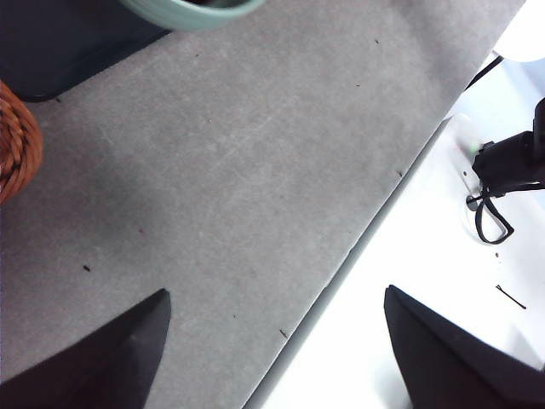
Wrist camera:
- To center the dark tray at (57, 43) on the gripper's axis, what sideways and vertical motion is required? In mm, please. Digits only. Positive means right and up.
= [-163, 83]
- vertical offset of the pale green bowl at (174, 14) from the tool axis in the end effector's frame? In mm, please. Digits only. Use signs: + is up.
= 94
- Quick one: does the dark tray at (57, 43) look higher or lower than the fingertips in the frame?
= higher
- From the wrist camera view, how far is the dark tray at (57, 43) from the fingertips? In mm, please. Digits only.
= 273
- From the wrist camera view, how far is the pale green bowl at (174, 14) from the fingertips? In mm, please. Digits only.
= 176
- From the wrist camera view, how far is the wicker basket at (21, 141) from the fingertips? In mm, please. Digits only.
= 175
